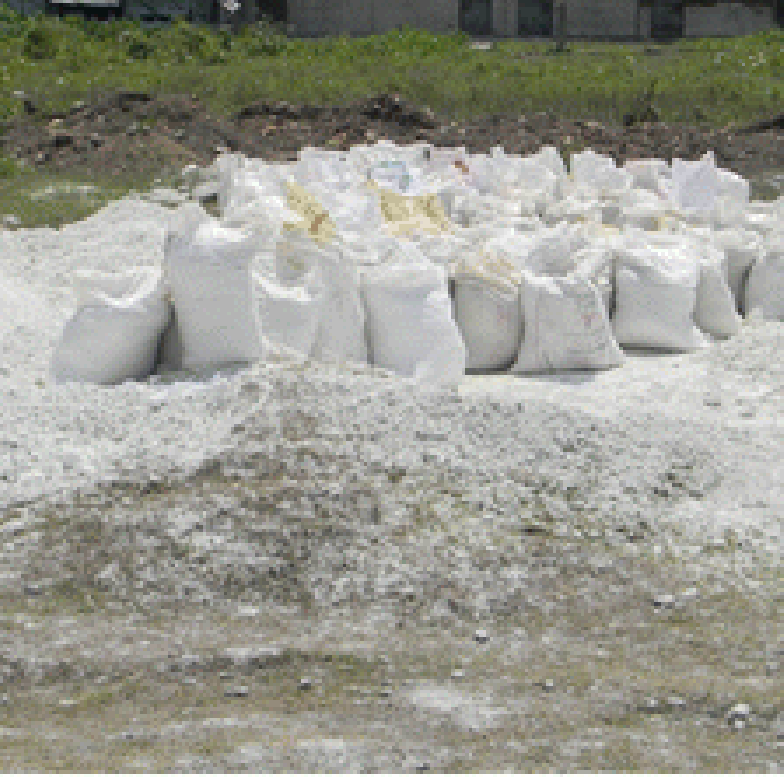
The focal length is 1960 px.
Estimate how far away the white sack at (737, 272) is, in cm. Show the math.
Opposite edges: (719, 231), (744, 314)
True size ≈ 37.4 cm
Size in pixels = √((744 − 719)² + (314 − 231)²) = 87 px
Depth = focal length × true size ÷ size in pixels = 1960 × 37.4 ÷ 87 = 842.6 cm
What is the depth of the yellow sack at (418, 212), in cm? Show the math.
Opposite edges: (379, 210), (450, 219)
True size ≈ 32.5 cm
Size in pixels = √((450 − 379)² + (219 − 210)²) = 72 px
Depth = focal length × true size ÷ size in pixels = 1960 × 32.5 ÷ 72 = 884.7 cm
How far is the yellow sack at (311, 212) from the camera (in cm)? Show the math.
Opposite edges: (285, 185), (337, 239)
True size ≈ 28.4 cm
Size in pixels = √((337 − 285)² + (239 − 185)²) = 75 px
Depth = focal length × true size ÷ size in pixels = 1960 × 28.4 ÷ 75 = 742.2 cm
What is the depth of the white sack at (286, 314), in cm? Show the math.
Opposite edges: (258, 262), (312, 353)
True size ≈ 36.3 cm
Size in pixels = √((312 − 258)² + (353 − 262)²) = 106 px
Depth = focal length × true size ÷ size in pixels = 1960 × 36.3 ÷ 106 = 671.2 cm
